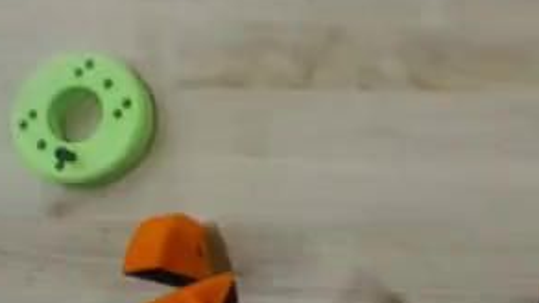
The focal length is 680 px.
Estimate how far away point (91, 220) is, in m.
0.438
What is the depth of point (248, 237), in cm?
42.8
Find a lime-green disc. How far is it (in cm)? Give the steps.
Location: (76, 78)
Edge pixels: (11, 119), (154, 119)
Apparent size = 154 - 11 = 143 px
Physical size ~ 9.2 cm
Distance = focal length * physical size / apparent size = 680 * 9.2 / 143 = 43.7 cm
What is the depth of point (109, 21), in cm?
45.9
